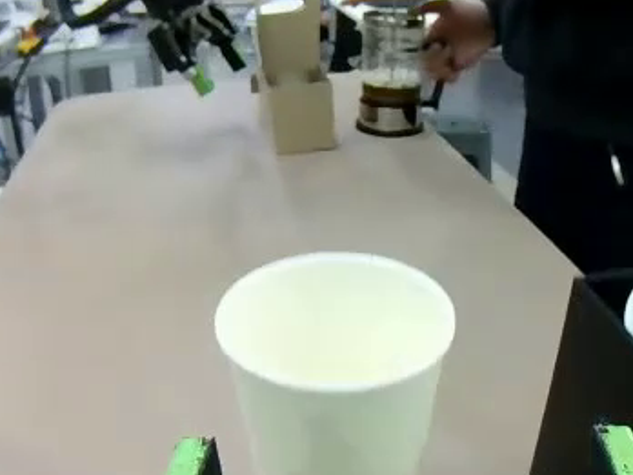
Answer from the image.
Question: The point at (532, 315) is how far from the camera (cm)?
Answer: Approximately 51.8 centimetres.

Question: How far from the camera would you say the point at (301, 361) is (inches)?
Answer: Approximately 11.0 inches.

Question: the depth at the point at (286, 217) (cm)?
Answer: Approximately 69.1 centimetres.

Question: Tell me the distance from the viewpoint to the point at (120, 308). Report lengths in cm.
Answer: Approximately 54.7 centimetres.

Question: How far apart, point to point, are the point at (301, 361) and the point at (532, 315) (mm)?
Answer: Approximately 300 millimetres.

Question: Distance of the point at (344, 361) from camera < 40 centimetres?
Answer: Yep.

